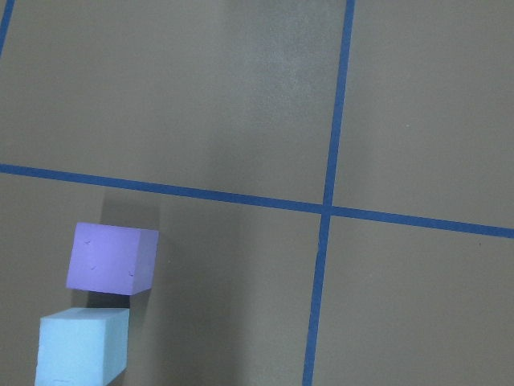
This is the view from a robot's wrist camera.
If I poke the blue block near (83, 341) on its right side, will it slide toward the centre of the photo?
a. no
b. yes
a.
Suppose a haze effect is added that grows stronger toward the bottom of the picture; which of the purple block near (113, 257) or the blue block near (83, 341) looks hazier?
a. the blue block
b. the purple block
a.
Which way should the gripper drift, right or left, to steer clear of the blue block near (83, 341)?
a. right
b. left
a.
